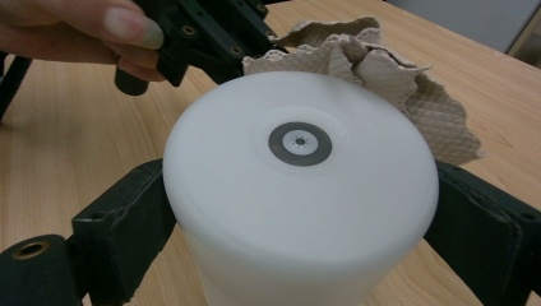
| point (142,239) camera distance | 0.07 metres |
| point (179,135) depth | 0.08 metres |
| point (363,111) camera distance | 0.08 metres |
| point (318,232) depth value | 0.06 metres |
| depth to point (360,111) | 0.08 metres |
| depth of point (212,270) | 0.07 metres |
| point (296,202) z-depth | 0.06 metres |
